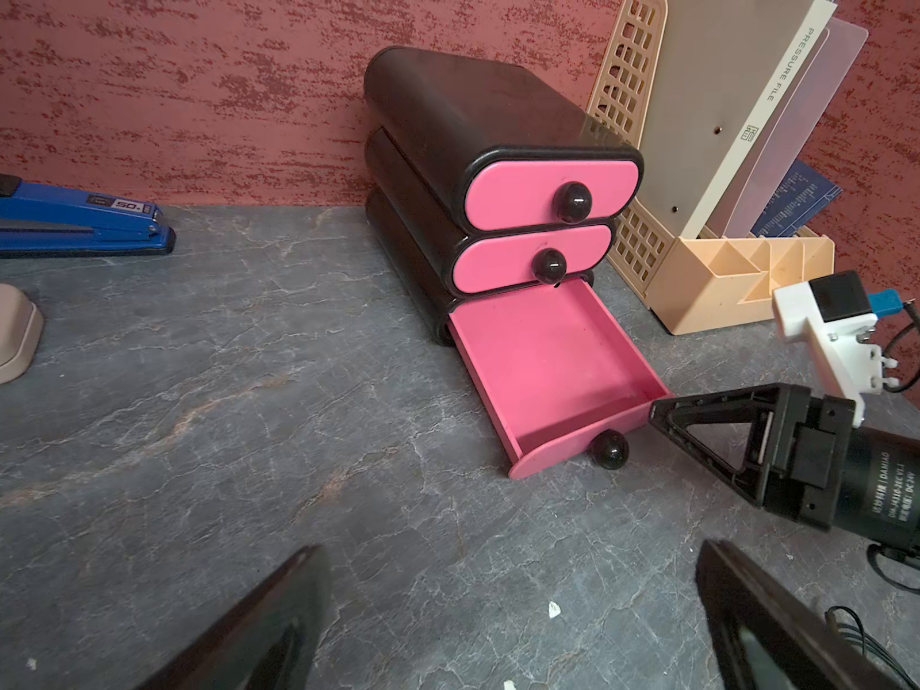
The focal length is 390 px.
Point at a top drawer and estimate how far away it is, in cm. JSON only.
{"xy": [517, 161], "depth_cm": 27.4}
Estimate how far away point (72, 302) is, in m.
0.312
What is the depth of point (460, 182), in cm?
26.2
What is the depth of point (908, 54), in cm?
53.8
